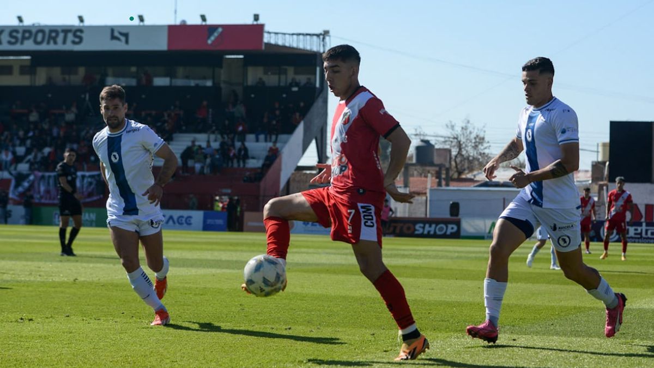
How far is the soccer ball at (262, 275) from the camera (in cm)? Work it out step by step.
Opposite edges: (243, 275), (286, 275)
Physical size ≈ 29.3 cm
Size in pixels = 286 - 243 = 43 px
Focal length ≈ 920 px
Depth = focal length · physical size / size in pixels = 920 · 29.3 / 43 = 626.9 cm
